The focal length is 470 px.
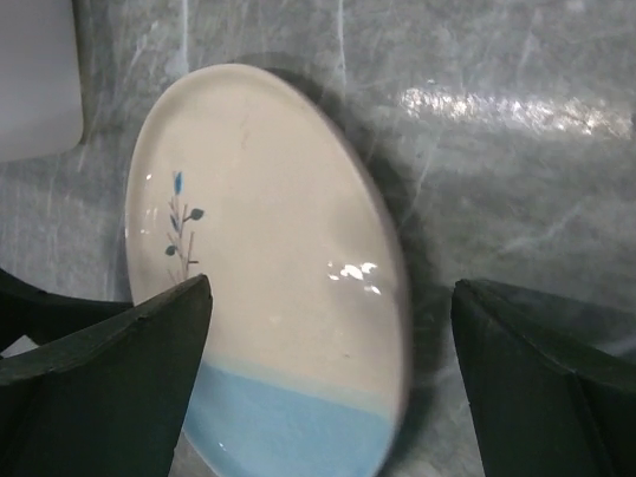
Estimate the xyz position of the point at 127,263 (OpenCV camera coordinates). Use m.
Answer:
(-0.135, 0.018, 0.337)

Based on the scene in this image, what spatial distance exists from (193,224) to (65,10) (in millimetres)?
194

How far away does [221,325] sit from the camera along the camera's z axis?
0.809 ft

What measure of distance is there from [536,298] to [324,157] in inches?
3.51

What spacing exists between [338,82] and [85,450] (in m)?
0.139

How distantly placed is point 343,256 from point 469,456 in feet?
0.271

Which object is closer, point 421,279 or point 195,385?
point 421,279

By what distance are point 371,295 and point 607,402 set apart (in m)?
0.114

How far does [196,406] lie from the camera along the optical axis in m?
0.280

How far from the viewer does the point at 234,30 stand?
0.212 m

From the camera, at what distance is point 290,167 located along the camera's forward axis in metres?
0.190

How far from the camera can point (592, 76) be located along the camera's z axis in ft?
0.370

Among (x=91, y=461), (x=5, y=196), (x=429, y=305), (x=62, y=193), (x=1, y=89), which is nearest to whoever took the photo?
(x=91, y=461)

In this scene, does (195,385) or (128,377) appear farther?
(195,385)

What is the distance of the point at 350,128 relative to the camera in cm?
17.2

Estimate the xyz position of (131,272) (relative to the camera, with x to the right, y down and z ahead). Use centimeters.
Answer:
(-12.1, 2.2, 30.8)

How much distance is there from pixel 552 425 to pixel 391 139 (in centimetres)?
10.7

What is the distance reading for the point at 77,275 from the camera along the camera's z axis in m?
0.418

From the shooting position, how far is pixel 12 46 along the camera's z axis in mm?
295

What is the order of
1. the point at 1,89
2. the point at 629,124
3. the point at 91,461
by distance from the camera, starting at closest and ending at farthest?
1. the point at 91,461
2. the point at 629,124
3. the point at 1,89

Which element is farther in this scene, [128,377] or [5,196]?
[5,196]

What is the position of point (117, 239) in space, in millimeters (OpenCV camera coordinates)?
(-143, 0, 341)

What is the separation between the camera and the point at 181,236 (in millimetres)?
261
